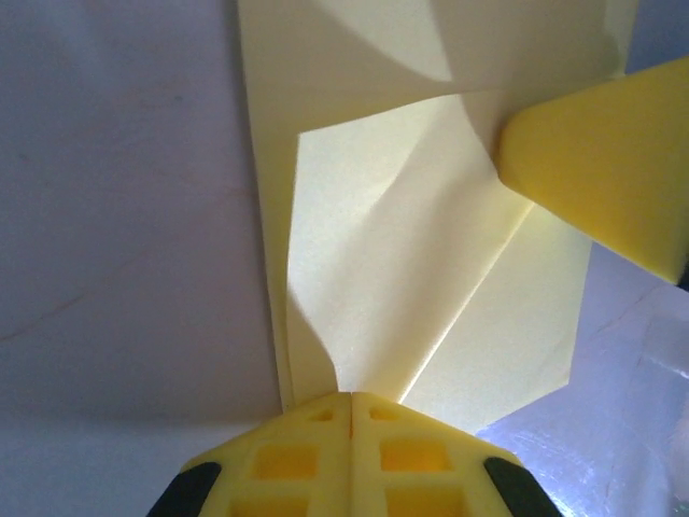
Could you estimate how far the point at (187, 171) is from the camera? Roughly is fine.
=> Roughly 0.06m
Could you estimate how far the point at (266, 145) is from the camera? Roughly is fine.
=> Roughly 0.07m
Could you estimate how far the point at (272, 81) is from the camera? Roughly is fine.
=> Roughly 0.07m
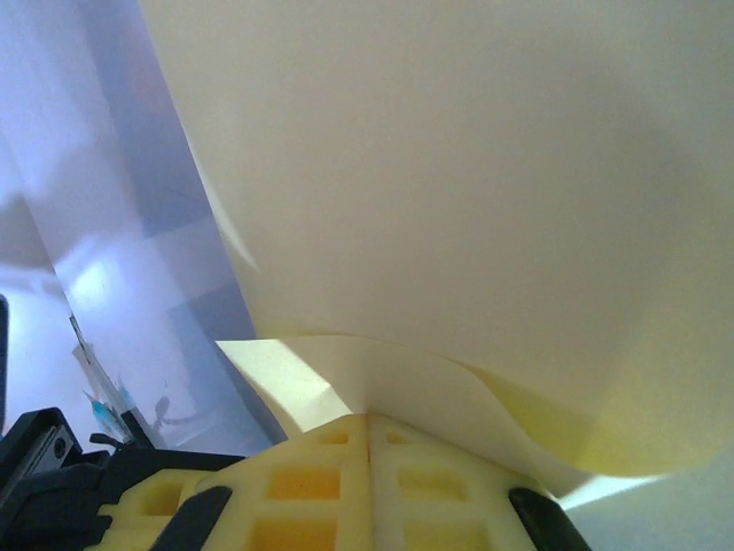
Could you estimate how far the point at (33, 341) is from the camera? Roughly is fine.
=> Roughly 0.58m
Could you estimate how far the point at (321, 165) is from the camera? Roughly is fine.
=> Roughly 0.09m
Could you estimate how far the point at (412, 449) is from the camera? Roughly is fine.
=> Roughly 0.08m
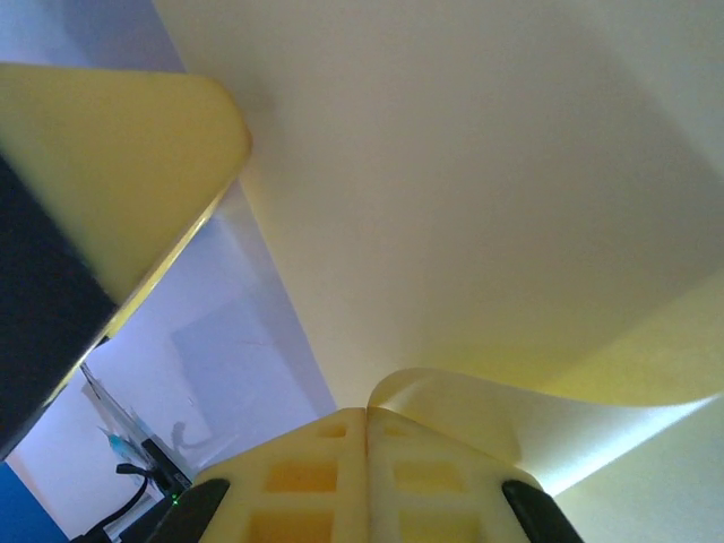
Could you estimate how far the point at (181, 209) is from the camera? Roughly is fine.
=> Roughly 0.07m
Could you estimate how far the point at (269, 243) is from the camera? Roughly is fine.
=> Roughly 0.11m
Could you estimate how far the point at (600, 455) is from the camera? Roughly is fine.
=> Roughly 0.07m
